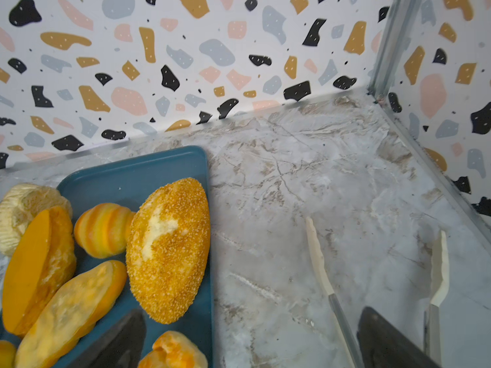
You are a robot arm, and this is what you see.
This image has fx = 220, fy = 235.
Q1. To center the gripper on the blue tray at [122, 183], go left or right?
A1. Left.

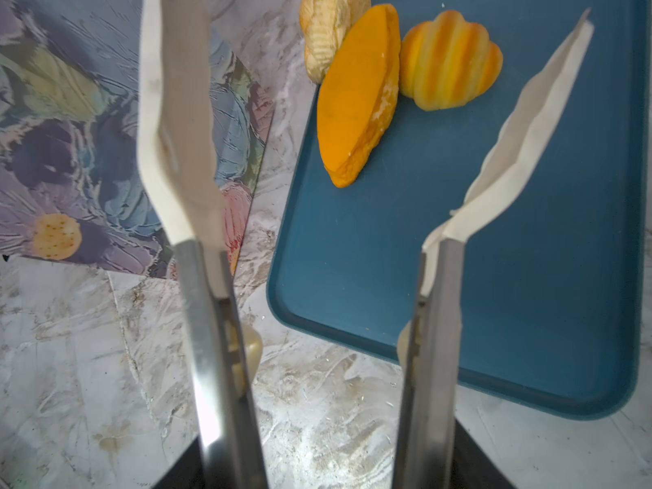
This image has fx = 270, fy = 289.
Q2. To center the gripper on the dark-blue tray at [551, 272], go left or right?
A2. Right.

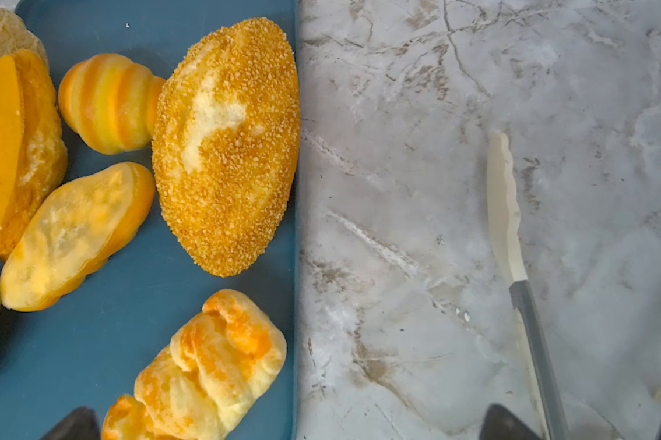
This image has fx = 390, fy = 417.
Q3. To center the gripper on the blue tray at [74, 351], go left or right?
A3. Left.

